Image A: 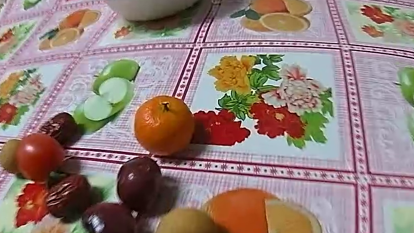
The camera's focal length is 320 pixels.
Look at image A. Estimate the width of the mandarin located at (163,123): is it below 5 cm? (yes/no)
yes
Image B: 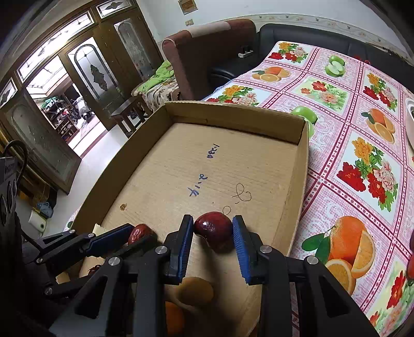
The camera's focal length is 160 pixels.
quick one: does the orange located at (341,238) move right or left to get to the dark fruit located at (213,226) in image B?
left
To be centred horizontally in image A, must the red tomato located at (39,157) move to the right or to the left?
right
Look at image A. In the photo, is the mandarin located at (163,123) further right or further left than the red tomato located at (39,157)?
right
